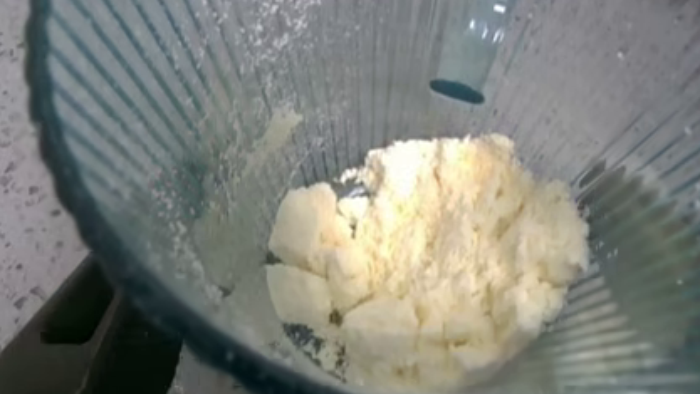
> camera to point (84, 357) distance pls
Tell me briefly.
Approximately 0.073 m.
> What depth would a depth sensor at the camera report for point (24, 259)? Tell me briefly.
Roughly 0.153 m.
> the depth at point (32, 215)? Tell me briefly.
0.158 m or so.
> I want to know how far point (0, 47) is from the camera. Tell me briefly.
That's 0.183 m.
> How far does the camera sit from point (31, 166)? Tell me briefly.
I'd say 0.165 m.
